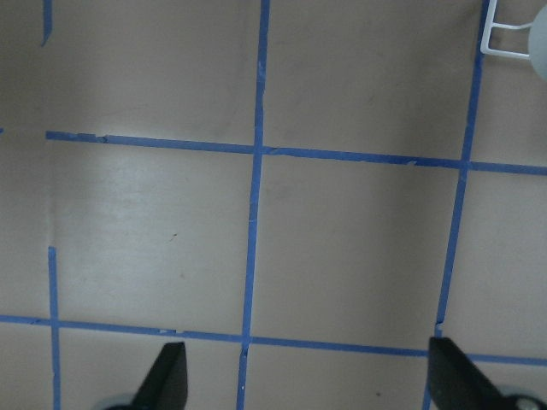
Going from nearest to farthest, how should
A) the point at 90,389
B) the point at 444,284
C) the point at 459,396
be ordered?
the point at 459,396, the point at 444,284, the point at 90,389

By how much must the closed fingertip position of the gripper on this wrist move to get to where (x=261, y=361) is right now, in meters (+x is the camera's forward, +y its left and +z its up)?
(0.348, 0.030, -0.143)

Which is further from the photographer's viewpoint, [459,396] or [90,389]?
[90,389]

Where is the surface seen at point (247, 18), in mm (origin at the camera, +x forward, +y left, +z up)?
(437, 31, 205)

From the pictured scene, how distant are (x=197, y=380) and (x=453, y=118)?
1.475 ft

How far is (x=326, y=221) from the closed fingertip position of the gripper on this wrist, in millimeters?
319

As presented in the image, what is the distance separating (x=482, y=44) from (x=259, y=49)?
242mm

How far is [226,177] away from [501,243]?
13.13 inches

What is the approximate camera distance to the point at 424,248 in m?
0.475

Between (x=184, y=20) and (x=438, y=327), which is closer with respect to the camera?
(x=184, y=20)

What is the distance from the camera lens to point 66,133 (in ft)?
1.531

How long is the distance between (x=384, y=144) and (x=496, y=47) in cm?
15.7

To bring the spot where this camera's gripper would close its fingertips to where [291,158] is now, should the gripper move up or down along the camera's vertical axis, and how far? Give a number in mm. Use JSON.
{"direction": "up", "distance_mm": 112}

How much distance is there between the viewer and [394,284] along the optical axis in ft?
1.587

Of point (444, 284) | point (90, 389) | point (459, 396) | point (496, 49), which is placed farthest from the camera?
point (90, 389)

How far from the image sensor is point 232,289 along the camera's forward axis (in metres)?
0.492

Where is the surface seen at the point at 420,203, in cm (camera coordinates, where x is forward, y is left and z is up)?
(46.5, -17.0, 0.2)

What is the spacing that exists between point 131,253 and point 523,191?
0.471 m

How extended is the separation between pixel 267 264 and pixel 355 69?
0.814 ft

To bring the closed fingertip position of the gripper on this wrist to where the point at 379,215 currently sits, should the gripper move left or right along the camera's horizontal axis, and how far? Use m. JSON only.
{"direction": "right", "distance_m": 0.112}

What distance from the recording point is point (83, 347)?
1.686ft

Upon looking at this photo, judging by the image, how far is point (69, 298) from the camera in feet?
1.649

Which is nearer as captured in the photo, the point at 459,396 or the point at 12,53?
the point at 459,396

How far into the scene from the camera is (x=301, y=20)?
0.435 meters

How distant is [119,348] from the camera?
0.512 m

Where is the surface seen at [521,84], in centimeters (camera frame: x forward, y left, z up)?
(43.7, -27.2, 13.4)

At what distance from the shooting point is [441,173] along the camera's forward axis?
0.458 m
